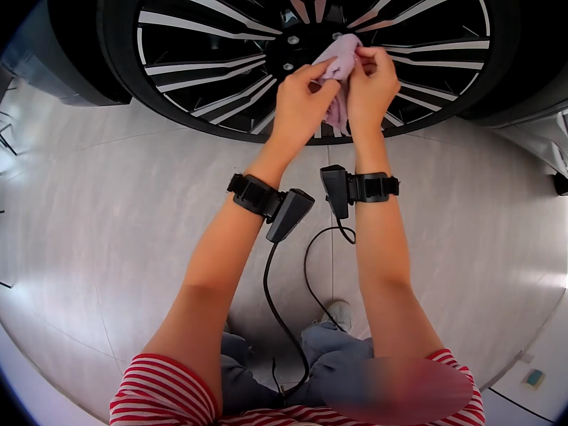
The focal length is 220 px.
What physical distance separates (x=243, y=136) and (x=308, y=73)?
0.930ft

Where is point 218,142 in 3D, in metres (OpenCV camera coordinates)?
(-0.185, -0.196, 0.569)

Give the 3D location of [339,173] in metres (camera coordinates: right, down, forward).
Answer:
(0.070, -0.049, 0.265)

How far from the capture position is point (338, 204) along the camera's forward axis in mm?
283

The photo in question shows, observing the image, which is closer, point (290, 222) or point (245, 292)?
point (290, 222)

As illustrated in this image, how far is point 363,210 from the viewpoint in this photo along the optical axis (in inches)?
11.01

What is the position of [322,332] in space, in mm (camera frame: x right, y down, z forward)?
(82, 261, 419)

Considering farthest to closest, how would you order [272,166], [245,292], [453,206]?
[453,206] > [245,292] > [272,166]

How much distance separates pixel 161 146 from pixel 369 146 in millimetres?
587

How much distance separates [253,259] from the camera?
1.853 ft

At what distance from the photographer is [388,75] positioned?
7.74 inches

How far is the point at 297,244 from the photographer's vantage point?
0.576 metres

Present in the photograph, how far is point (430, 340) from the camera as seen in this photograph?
0.173 metres

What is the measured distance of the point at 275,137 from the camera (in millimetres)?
235

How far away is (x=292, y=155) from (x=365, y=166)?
0.092 metres

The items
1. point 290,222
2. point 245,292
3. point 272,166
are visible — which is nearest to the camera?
point 272,166

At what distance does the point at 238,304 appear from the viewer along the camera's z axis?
0.552 meters

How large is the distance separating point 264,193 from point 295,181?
0.360m

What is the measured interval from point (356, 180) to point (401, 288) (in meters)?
0.149

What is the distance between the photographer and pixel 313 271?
572 mm

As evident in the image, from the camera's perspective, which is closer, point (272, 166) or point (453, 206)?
point (272, 166)

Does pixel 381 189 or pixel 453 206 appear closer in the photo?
pixel 381 189

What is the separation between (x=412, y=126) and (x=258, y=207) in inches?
15.98
